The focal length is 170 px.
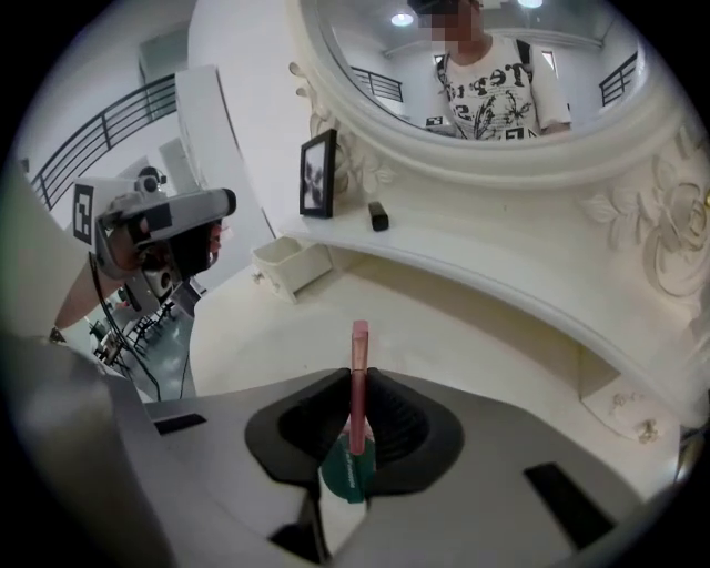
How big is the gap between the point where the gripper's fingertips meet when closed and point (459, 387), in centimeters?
11.9

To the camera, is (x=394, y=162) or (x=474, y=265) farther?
(x=394, y=162)

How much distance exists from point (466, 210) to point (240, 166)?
1.241 meters

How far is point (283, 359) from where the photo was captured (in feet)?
0.646

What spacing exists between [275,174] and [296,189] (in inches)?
7.09

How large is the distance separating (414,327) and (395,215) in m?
0.163

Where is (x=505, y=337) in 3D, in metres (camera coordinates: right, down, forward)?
(0.173, 0.061, 0.155)

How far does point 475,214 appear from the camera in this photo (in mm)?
178

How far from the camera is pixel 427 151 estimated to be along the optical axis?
0.161 m

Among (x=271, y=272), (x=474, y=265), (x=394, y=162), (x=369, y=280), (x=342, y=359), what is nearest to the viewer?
(x=474, y=265)

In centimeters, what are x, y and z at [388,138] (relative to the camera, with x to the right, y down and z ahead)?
(4.2, -19.8, 18.1)

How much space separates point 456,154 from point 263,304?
374 mm

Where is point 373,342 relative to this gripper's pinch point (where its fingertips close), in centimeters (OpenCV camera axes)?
(2.6, 1.5, 8.9)

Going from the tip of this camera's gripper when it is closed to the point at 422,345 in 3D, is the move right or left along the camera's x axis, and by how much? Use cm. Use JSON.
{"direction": "right", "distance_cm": 8.0}

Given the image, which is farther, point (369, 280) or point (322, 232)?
point (369, 280)

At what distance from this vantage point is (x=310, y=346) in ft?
0.676

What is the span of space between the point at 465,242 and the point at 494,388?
15.0cm

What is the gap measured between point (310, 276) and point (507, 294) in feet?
0.908

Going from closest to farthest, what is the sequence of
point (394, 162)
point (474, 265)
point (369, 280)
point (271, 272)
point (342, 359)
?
point (474, 265) → point (342, 359) → point (394, 162) → point (271, 272) → point (369, 280)

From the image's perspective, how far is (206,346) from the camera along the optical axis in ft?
0.774

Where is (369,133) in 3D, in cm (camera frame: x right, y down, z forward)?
(1.7, -22.0, 19.3)

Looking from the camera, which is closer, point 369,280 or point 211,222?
point 211,222

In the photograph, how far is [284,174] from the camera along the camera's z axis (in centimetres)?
55.6

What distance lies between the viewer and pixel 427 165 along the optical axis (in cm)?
17.4

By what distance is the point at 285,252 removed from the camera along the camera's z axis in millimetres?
380

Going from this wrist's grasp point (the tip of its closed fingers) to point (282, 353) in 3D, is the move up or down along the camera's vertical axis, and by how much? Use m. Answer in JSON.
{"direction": "down", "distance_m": 0.038}

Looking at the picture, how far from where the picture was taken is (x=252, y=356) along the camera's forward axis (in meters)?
0.207
